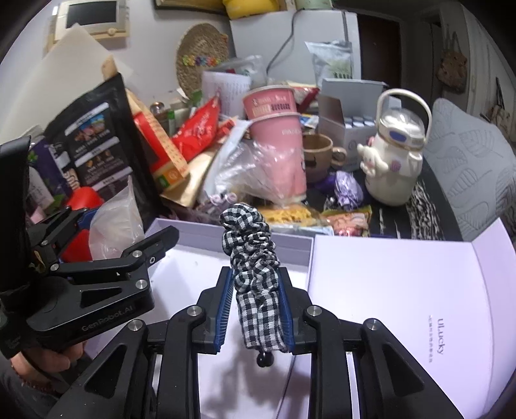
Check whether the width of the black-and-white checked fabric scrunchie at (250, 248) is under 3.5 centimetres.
yes
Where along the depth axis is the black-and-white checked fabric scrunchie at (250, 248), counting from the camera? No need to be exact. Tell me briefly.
Looking through the camera, the black-and-white checked fabric scrunchie at (250, 248) is about 12 centimetres away.
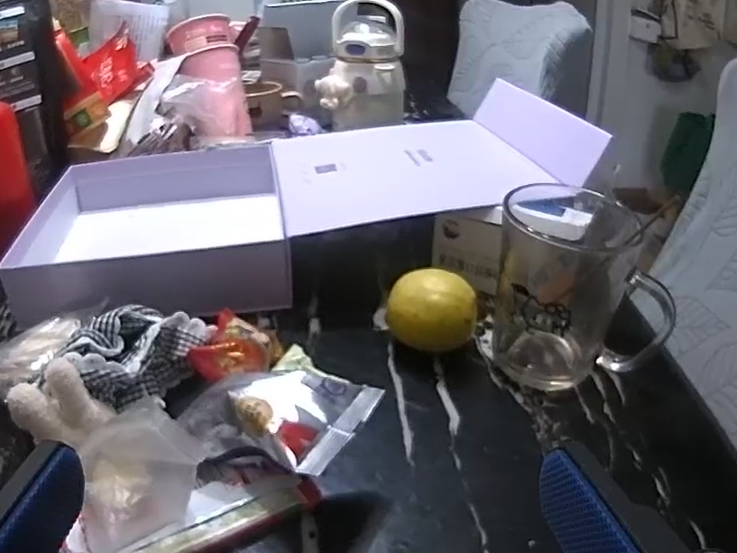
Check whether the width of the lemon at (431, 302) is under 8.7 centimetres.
yes
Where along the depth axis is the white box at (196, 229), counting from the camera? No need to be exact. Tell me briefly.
Looking through the camera, the white box at (196, 229) is about 53 centimetres away.
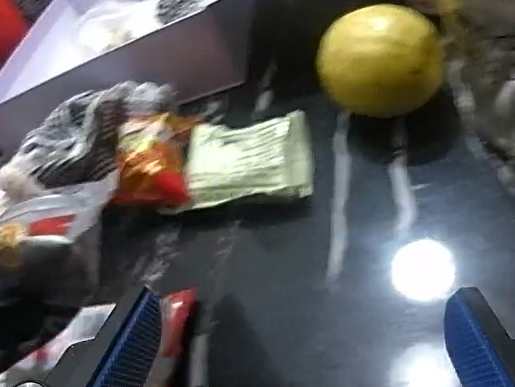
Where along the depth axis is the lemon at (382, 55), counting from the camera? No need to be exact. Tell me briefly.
Looking through the camera, the lemon at (382, 55) is about 21 centimetres away.
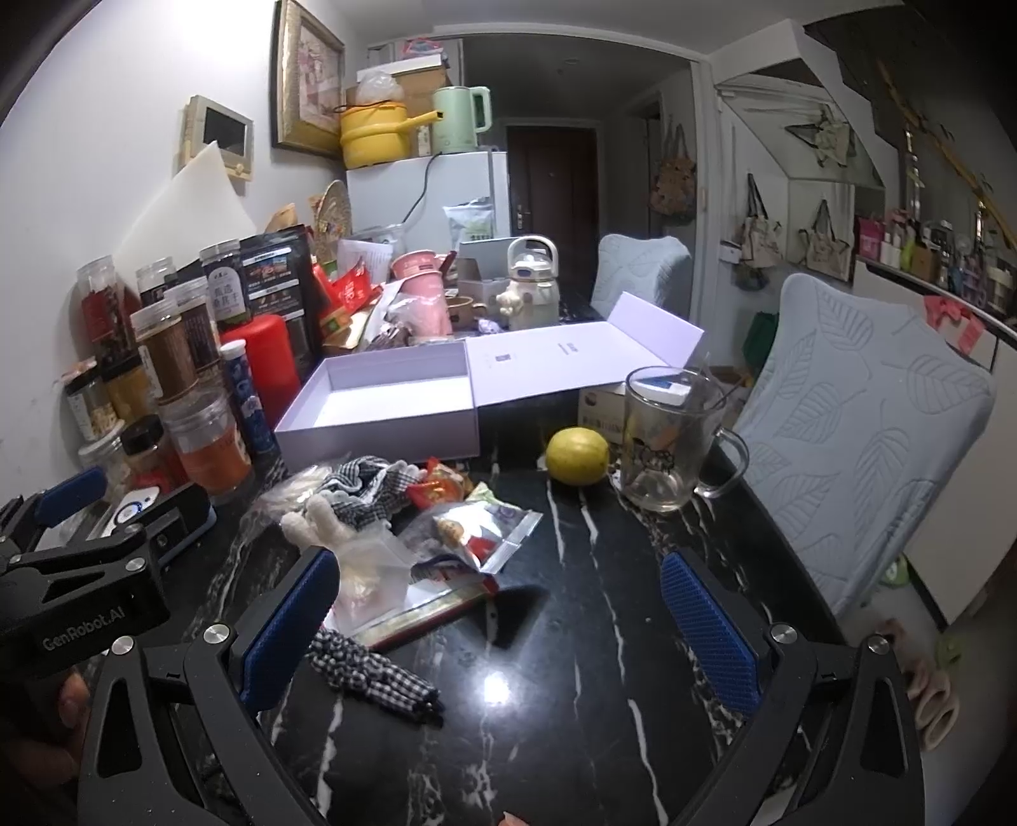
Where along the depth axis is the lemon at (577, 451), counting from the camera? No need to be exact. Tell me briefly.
Looking through the camera, the lemon at (577, 451) is about 34 centimetres away.
